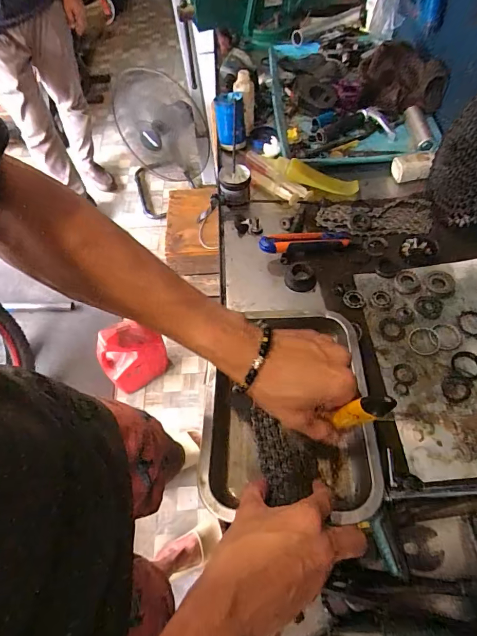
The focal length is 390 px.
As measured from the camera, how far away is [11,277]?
6.203ft

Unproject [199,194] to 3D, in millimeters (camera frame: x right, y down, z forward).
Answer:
(-144, -457, 1429)

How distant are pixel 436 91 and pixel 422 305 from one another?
43.2cm

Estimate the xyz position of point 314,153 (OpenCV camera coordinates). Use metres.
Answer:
(0.143, -0.308, 0.723)

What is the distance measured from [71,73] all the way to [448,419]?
1.951 m

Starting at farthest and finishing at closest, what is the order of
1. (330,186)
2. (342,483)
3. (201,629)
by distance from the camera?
(330,186)
(342,483)
(201,629)

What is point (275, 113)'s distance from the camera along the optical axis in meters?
0.839

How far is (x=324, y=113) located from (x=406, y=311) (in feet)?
1.554

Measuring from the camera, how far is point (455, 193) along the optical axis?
23.02 inches

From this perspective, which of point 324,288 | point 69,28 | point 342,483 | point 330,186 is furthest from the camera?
point 69,28

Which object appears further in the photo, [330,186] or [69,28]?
[69,28]

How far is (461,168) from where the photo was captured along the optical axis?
1.898 feet

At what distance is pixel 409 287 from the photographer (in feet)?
1.845

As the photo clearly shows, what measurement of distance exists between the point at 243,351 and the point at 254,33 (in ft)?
3.295

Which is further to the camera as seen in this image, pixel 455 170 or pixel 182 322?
pixel 455 170

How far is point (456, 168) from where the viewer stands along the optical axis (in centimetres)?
59.0

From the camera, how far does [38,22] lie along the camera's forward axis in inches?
56.17

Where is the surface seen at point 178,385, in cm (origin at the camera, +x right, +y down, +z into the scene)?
(-23.2, 26.0, 149.4)

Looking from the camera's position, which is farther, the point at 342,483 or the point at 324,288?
the point at 324,288

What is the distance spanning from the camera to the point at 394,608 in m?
0.358

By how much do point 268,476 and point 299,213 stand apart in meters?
0.443

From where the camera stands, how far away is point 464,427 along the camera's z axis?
45.9 cm

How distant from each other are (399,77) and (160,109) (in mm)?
1367
